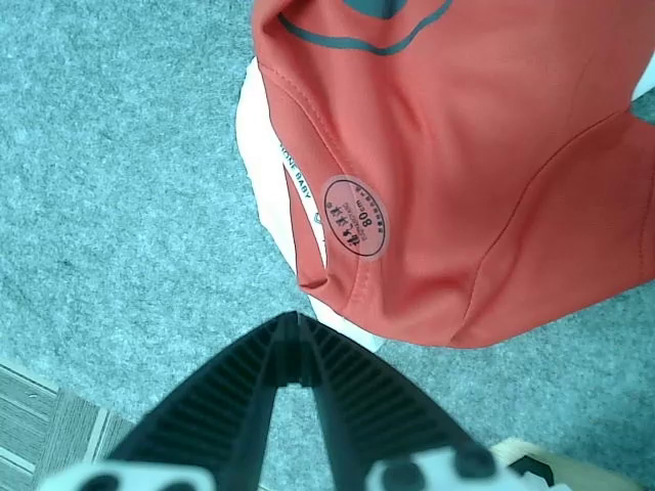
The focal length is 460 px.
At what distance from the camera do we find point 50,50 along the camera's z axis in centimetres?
26.6

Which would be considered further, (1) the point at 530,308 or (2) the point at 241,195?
(2) the point at 241,195

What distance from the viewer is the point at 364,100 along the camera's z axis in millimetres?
192

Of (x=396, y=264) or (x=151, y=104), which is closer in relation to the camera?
(x=396, y=264)

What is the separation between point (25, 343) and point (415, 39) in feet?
0.94

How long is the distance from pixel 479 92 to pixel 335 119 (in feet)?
0.20

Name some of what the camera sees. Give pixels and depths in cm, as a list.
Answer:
- round sticker [355, 217]: 18.7 cm

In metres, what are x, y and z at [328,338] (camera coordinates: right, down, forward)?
(0.000, 0.024, 0.119)

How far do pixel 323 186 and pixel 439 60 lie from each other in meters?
0.07

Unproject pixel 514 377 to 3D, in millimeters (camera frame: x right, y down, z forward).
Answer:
(96, 67, 236)

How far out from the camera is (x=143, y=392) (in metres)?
0.28

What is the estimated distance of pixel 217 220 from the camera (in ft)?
0.85

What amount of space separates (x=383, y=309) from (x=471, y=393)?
0.288 feet

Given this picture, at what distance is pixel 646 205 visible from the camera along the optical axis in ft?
0.68

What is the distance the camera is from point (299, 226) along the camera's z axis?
0.20 metres

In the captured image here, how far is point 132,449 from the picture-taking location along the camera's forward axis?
0.271ft

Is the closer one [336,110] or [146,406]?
[336,110]

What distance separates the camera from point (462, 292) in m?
0.21
